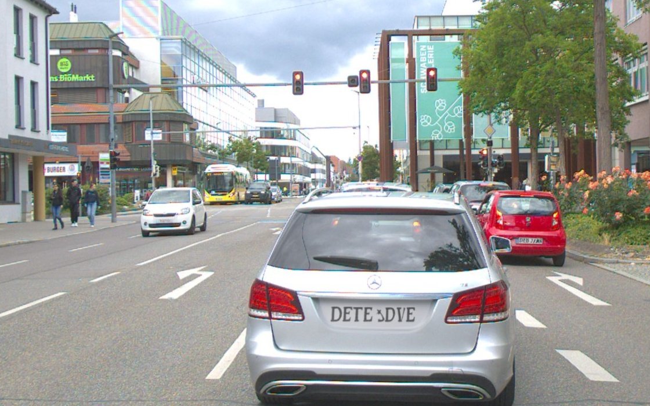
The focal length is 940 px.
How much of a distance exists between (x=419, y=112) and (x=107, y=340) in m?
64.6

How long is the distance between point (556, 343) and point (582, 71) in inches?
912

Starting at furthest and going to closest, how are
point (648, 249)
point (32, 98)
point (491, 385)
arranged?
1. point (32, 98)
2. point (648, 249)
3. point (491, 385)

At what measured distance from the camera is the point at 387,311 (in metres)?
5.73

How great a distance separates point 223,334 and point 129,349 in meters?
1.17

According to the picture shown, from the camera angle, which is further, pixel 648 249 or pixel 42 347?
pixel 648 249

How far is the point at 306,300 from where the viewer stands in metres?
5.77

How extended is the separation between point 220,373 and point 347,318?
2.32 meters

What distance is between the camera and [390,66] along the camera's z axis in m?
72.8

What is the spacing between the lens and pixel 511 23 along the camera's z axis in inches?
1211

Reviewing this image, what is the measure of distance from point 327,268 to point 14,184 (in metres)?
42.1

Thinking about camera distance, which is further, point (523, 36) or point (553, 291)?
point (523, 36)

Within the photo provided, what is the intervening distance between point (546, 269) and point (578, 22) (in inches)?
642

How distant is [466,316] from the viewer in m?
5.59

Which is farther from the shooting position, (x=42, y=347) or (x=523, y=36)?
(x=523, y=36)

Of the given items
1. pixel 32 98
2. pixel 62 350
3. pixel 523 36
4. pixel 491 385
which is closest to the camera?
pixel 491 385

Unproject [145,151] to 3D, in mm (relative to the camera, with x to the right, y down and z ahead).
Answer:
(-15231, -4253, 81020)

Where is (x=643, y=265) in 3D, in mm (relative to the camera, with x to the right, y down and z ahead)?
(6237, 1166, 18001)

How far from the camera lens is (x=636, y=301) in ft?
41.9

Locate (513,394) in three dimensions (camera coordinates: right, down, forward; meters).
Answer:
(1.22, 1.18, 6.03)

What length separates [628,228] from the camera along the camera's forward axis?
22.3 m

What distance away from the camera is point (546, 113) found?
112 ft

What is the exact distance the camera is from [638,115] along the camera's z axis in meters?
42.0
